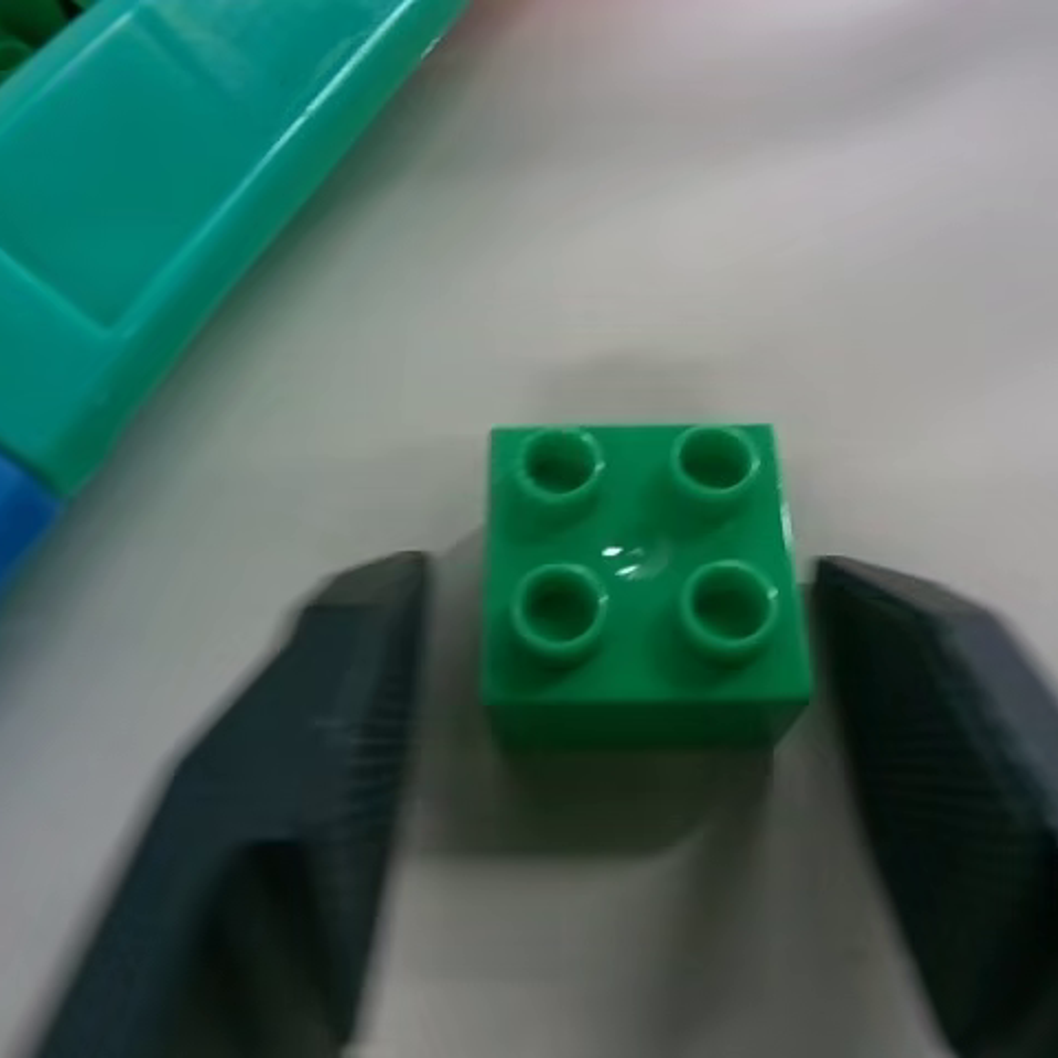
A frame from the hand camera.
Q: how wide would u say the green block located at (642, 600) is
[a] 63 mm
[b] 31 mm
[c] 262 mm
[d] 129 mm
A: b
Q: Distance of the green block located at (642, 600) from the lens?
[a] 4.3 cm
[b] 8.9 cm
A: b
